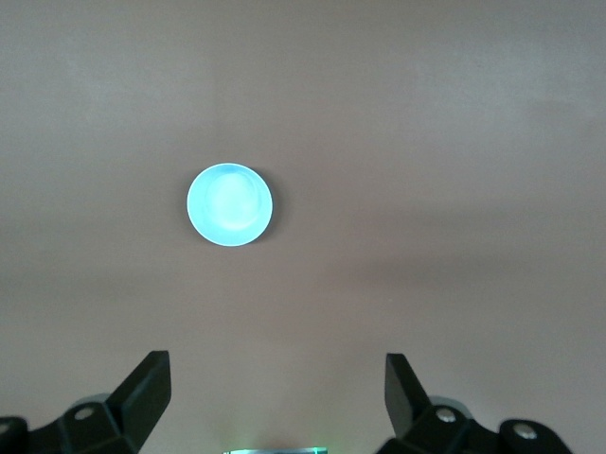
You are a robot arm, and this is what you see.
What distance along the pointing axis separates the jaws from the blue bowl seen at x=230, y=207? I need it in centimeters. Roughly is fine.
41 cm ahead.
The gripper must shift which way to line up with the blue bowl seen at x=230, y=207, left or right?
Hmm, left.
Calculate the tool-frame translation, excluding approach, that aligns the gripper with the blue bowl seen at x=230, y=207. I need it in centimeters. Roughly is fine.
You'd move 10 cm to the left and 5 cm up.
